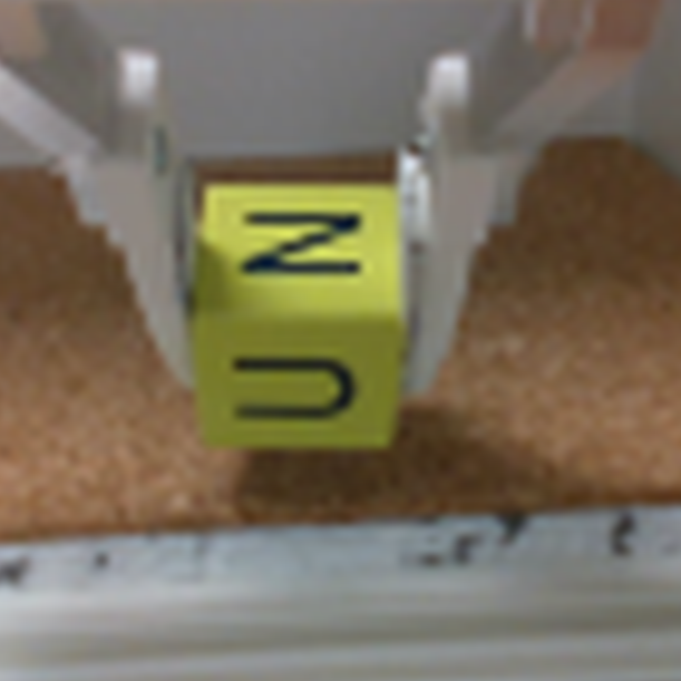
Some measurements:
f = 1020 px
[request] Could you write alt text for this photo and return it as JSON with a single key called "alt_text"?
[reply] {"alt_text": "A yellow cube marked with dark letters between two pale gripper fingers, above a brown cork-like surface."}
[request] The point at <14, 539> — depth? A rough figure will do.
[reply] 19 cm.
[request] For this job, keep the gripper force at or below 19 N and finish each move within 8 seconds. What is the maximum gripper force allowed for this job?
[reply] The gripper force must not go above 19 N.
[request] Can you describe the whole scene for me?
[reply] Two light-coloured gripper fingers reach in from the top, with a yellow cube bearing dark letters between them. Below is a speckled brown surface that looks like cork, with a pale edge carrying dark marks along the front. A plain grey area fills the background, and the image is rather blurry.
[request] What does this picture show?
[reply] It shows a yellow lettered cube between the two pale fingers of a gripper, with a speckled brown surface below.
